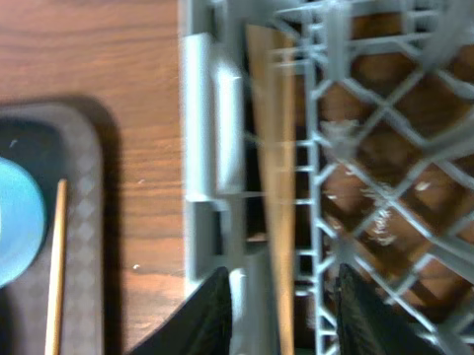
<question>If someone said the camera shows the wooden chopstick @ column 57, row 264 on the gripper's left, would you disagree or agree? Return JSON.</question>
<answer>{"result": "agree"}</answer>
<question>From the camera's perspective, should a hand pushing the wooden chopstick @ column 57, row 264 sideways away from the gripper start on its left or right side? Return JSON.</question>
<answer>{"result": "right"}</answer>
